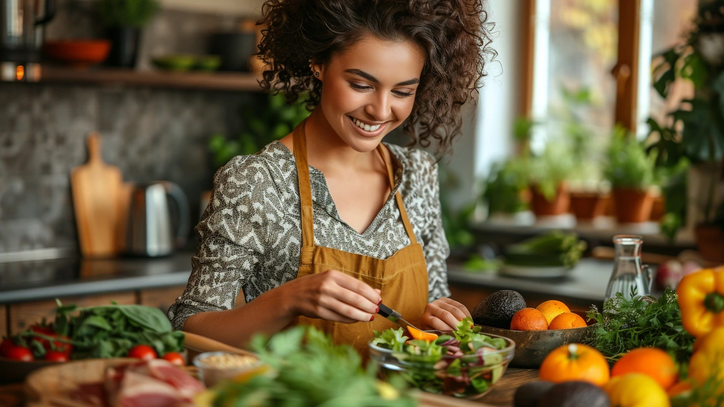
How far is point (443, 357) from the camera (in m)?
1.02
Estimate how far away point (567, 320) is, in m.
1.27
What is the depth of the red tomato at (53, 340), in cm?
106.9
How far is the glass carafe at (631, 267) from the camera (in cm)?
154.9
